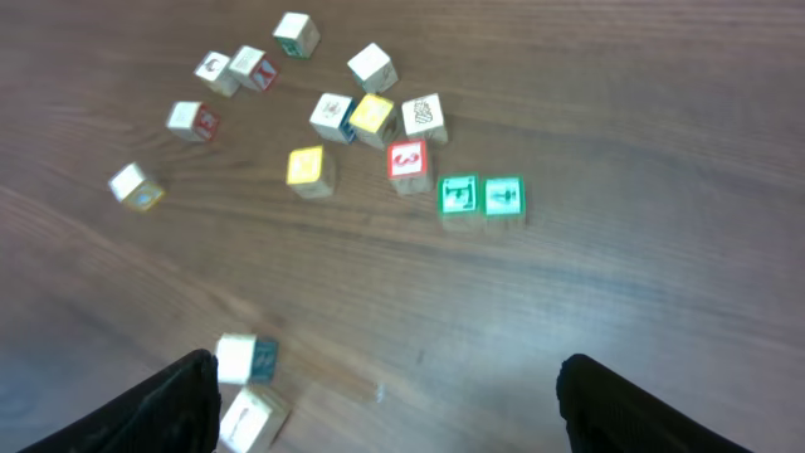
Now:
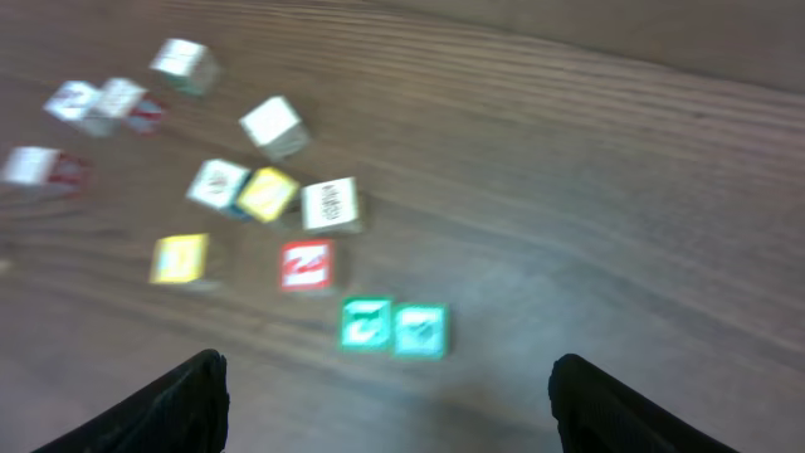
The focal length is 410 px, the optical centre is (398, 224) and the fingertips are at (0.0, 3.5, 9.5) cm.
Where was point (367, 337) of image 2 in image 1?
[463, 204]
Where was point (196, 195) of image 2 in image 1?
[316, 120]
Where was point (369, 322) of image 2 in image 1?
[462, 194]
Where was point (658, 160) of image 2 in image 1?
[697, 62]
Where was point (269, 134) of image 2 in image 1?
[369, 71]
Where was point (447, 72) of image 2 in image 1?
[508, 17]
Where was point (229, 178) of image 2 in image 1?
[340, 104]
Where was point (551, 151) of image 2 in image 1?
[601, 66]
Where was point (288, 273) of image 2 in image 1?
[394, 166]
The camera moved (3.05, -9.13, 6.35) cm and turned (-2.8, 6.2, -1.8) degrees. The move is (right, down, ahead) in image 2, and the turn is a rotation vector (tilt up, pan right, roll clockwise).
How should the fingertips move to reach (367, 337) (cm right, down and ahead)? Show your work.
In image 1: (463, 204)
Lens distortion: small
With the camera's turn undone = (463, 204) rotated by (2.8, -6.2, 1.8) degrees = (419, 186)
Disparity in y = 186 - 337 = -151 px
Pixels from centre = 186 - 224 = -38 px
Depth = (focal length * move down - pixels from centre * move ahead) / disparity = (410 * (-9.13) - (-38) * 6.35) / (-151) = (-3743.3 - (-241.3)) / (-151) = -3502 / (-151) = 23.2 cm
Right of the camera = (x - centre x) * depth / focal length = (367 - 398) * 23.2 / 410 = -1.8 cm
Down from the camera = (y - centre y) * depth / focal length = (337 - 224) * 23.2 / 410 = 6.4 cm
Offset = (right, down, depth) - fingertips = (-1.8, 6.4, 23.2) - (0.0, 3.5, 9.5) = (-1.8, 2.9, 13.7) cm
Between the fingers? no
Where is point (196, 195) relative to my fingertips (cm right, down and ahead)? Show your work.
In image 1: (316, 120)
Lens distortion: small
With the camera's turn undone = (316, 120) rotated by (2.8, -6.2, 1.8) degrees = (271, 92)
Disparity in y = 92 - 195 = -103 px
Pixels from centre = 92 - 224 = -132 px
Depth = (focal length * move down - pixels from centre * move ahead) / disparity = (410 * (-9.13) - (-132) * 6.35) / (-103) = (-3743.3 - (-838.2)) / (-103) = -2905.1 / (-103) = 28.2 cm
Right of the camera = (x - centre x) * depth / focal length = (196 - 398) * 28.2 / 410 = -13.9 cm
Down from the camera = (y - centre y) * depth / focal length = (195 - 224) * 28.2 / 410 = -2.0 cm
Offset = (right, down, depth) - fingertips = (-13.9, -2.0, 28.2) - (0.0, 3.5, 9.5) = (-13.9, -5.5, 18.7) cm
Between the fingers? no
